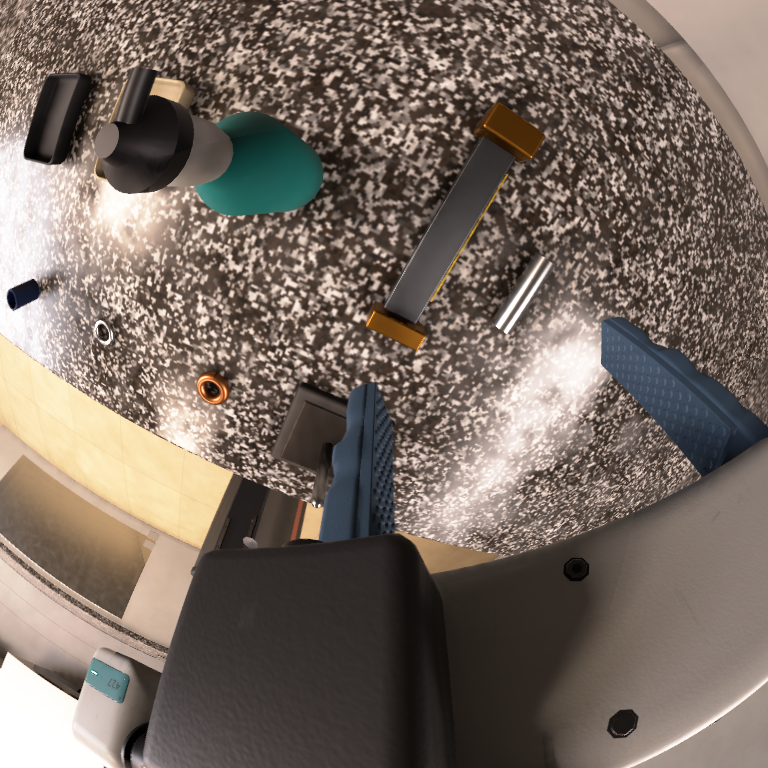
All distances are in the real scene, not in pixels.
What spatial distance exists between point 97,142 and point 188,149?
29mm

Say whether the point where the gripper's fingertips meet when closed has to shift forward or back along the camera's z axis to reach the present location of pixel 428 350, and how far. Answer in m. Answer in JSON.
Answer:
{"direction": "forward", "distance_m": 0.154}

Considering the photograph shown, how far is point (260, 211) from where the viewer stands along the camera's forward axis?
0.152 metres

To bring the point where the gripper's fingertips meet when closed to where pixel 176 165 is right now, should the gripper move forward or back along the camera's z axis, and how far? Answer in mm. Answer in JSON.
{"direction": "back", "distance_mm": 67}

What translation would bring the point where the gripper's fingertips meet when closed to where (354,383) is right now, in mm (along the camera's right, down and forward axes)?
(-28, -8, 170)

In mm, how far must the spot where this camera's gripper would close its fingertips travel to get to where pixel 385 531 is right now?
63

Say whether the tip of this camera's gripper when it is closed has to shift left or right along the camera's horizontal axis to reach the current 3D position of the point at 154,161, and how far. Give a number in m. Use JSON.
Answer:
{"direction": "left", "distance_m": 0.065}

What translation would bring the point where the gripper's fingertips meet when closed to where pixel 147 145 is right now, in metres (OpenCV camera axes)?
(-0.065, -0.073, -0.079)

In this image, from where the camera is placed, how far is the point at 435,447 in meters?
0.346

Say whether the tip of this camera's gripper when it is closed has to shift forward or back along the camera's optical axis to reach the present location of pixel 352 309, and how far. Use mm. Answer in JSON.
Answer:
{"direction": "forward", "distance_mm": 135}

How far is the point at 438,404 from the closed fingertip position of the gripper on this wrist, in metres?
0.190

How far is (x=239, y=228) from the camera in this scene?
23.4cm

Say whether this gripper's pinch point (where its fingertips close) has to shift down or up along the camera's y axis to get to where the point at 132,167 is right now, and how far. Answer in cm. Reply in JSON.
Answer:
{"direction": "up", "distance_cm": 6.8}

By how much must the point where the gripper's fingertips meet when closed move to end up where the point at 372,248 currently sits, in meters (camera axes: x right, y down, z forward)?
(-0.010, -0.113, 0.109)

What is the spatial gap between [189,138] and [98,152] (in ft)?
0.092

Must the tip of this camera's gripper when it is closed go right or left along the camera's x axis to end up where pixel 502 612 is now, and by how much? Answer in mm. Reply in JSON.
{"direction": "right", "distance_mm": 16}

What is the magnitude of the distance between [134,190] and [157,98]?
0.029m

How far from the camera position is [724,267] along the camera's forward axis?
22.9 cm

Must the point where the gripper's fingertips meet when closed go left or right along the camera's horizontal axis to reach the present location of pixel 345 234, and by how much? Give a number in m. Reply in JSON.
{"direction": "left", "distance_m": 0.031}

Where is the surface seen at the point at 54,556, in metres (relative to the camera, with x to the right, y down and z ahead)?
(-2.302, 1.205, 1.273)
